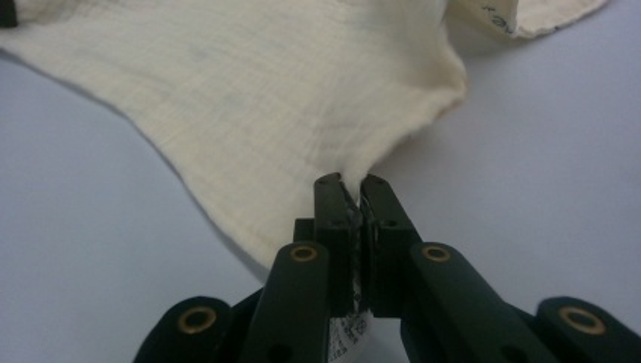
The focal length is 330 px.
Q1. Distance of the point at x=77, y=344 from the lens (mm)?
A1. Approximately 125 mm

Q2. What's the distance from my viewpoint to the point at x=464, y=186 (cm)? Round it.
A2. Approximately 13 cm

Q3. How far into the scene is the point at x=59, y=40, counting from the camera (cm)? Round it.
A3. Approximately 21 cm

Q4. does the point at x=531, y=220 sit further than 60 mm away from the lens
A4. Yes

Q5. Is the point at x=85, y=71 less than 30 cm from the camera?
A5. Yes

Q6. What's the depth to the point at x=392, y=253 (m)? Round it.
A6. Approximately 0.07 m

